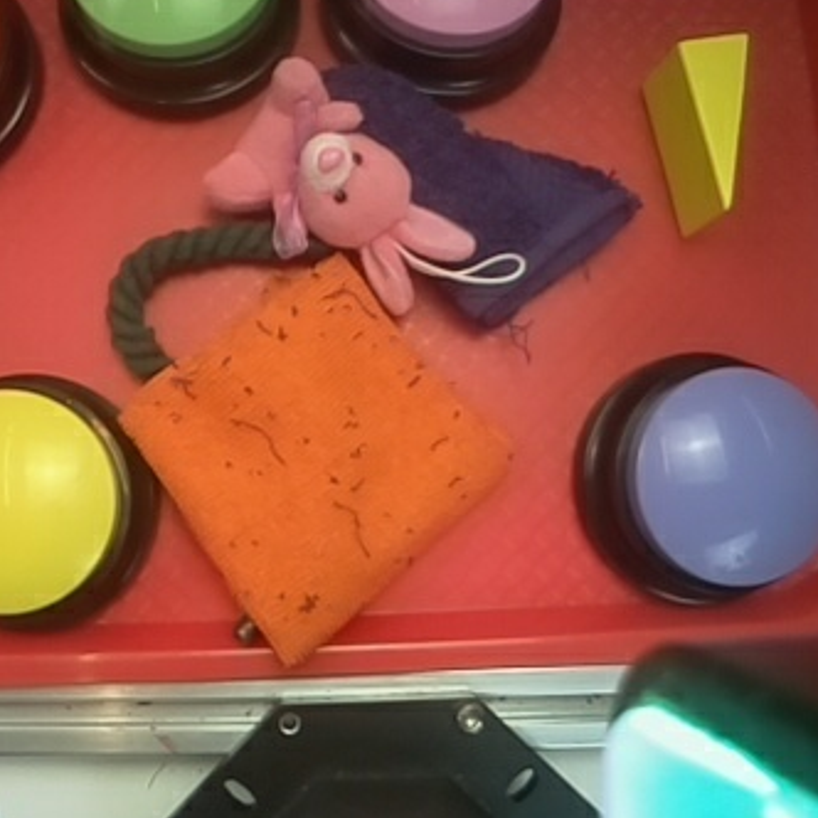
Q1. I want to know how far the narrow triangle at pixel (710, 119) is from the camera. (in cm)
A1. roughly 26.5 cm

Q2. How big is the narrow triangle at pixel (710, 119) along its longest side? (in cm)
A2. roughly 6.6 cm

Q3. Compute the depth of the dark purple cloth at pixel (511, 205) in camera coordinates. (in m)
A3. roughly 0.272 m

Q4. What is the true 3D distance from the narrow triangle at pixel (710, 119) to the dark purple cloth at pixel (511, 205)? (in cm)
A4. roughly 7.3 cm

